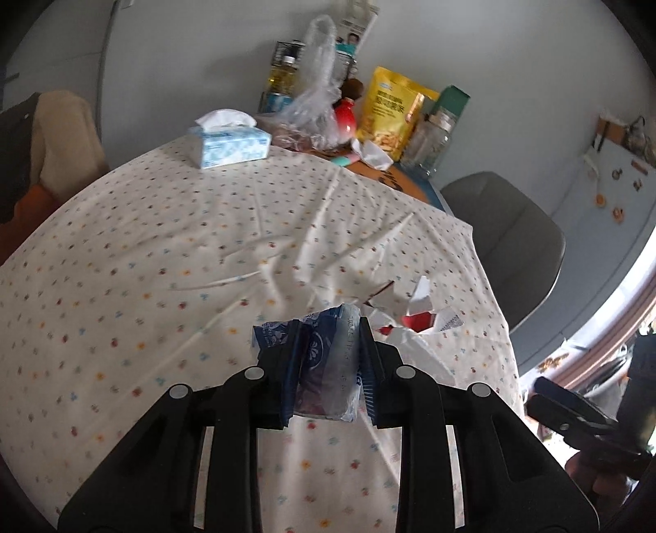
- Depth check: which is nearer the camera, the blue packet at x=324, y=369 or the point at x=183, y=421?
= point at x=183, y=421
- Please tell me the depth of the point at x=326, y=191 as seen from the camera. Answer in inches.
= 16.7
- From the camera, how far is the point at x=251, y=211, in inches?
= 12.6
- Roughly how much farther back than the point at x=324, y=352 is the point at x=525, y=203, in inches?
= 20.2
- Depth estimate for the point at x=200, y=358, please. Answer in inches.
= 6.5
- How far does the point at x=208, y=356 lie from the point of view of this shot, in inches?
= 6.6
